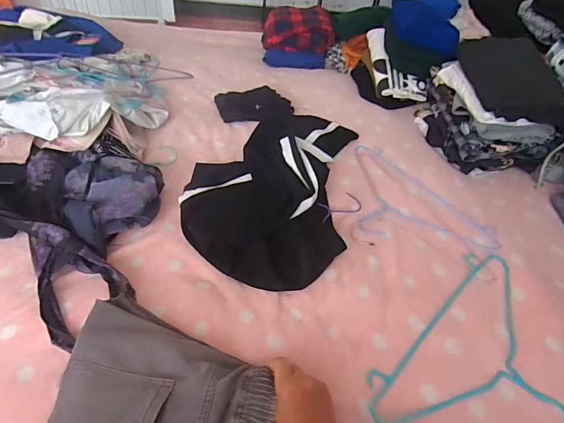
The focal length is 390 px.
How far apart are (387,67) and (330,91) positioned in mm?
172

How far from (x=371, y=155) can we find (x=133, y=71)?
743mm

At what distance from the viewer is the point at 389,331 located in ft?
2.043

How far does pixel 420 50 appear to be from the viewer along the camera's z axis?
3.634 feet

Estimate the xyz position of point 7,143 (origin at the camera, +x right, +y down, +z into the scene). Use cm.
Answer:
(-57.6, -14.2, 77.9)

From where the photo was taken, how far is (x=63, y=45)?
38.99 inches

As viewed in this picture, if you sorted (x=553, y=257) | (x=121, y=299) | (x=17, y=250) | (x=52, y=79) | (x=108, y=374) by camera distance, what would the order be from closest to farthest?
(x=108, y=374)
(x=121, y=299)
(x=17, y=250)
(x=553, y=257)
(x=52, y=79)

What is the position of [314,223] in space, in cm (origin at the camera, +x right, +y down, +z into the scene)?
(5.9, 2.3, 71.8)

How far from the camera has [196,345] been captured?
1.783ft

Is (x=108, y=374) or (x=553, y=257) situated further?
(x=553, y=257)

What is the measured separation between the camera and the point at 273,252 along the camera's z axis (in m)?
0.691

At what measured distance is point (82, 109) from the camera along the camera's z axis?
2.552 feet

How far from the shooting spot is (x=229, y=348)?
0.568 meters

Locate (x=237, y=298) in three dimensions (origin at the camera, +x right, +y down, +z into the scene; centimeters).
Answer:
(-7.4, 14.5, 63.9)

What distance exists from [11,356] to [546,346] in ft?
2.696

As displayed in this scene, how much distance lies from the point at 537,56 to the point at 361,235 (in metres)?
0.621

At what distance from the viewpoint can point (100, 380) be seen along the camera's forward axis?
1.565ft

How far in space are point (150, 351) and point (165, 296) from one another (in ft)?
0.395

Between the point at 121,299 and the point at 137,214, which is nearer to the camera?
the point at 121,299

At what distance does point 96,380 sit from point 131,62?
967mm

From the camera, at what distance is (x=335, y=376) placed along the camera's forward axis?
567mm

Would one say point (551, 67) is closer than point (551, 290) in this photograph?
No

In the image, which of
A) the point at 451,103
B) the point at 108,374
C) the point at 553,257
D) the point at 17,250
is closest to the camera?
the point at 108,374
